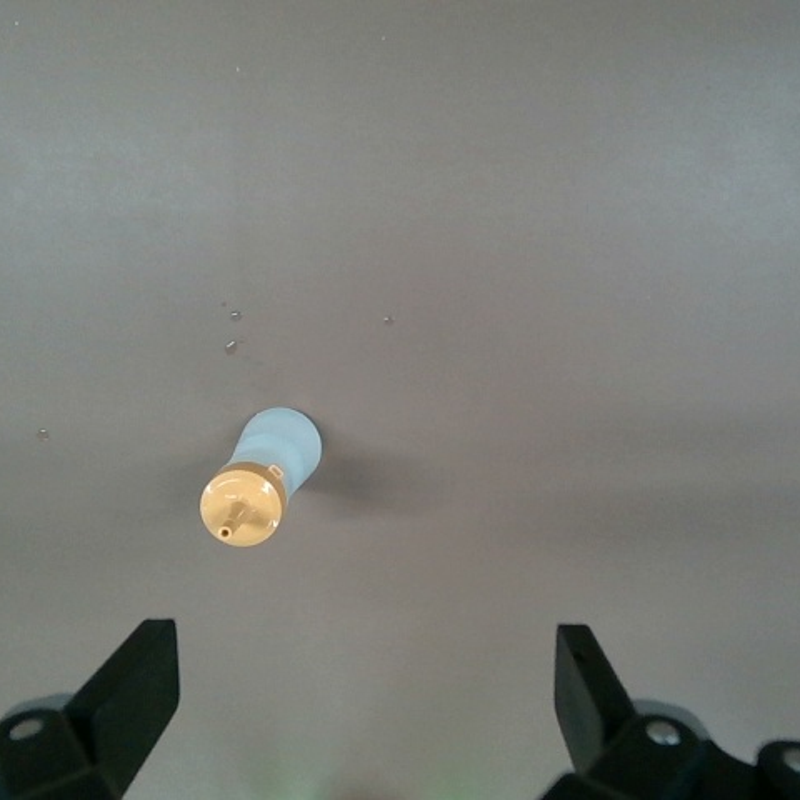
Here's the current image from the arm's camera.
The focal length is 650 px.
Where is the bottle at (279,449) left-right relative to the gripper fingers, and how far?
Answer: left 8.7 centimeters
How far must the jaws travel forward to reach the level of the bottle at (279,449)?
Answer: approx. 31.8 centimeters
